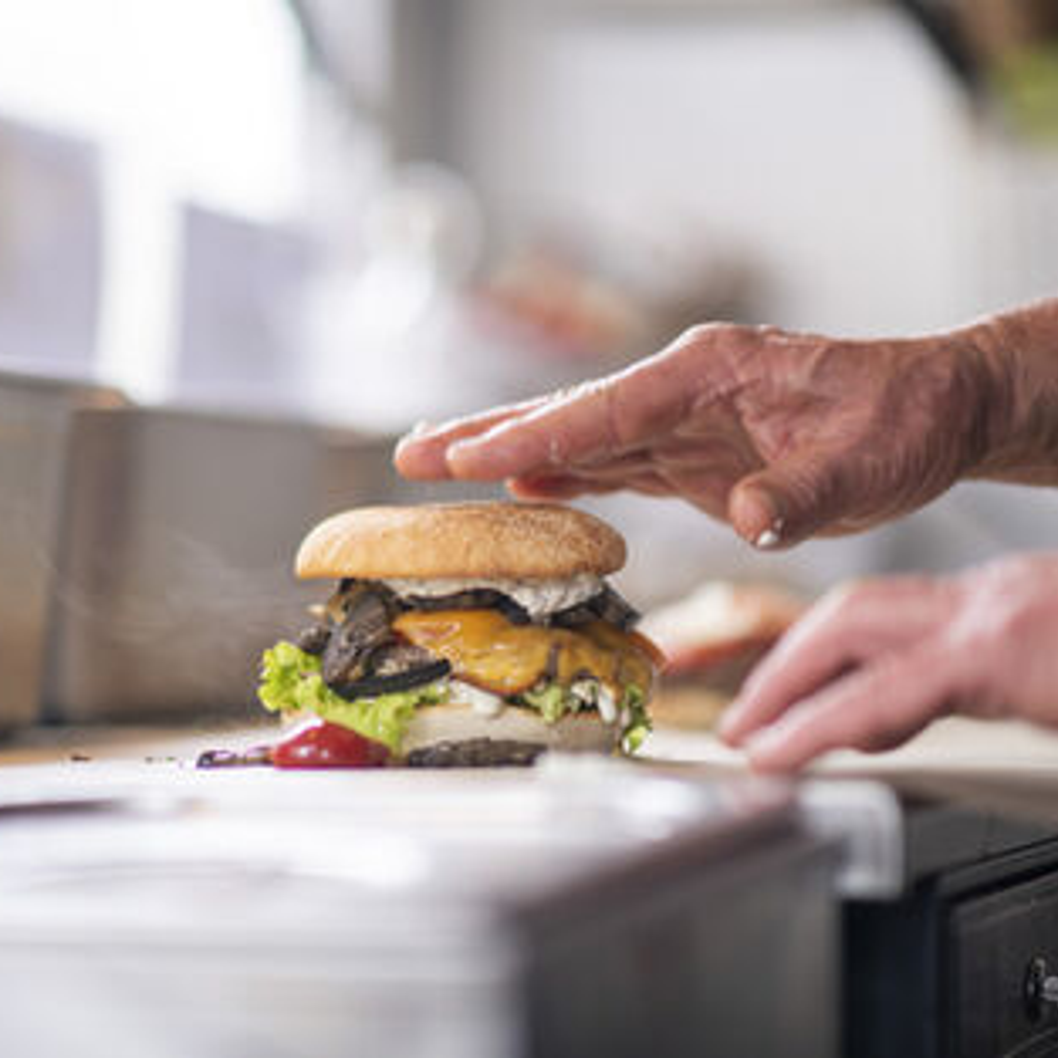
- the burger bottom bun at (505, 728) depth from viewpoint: 100 centimeters
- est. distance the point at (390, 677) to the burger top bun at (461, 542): 5 centimeters
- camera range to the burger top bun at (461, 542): 100 centimeters
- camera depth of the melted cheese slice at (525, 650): 100 centimeters
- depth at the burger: 100 centimeters
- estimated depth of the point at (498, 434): 102 centimeters
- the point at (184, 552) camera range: 115 centimeters
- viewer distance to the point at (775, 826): 76 centimeters
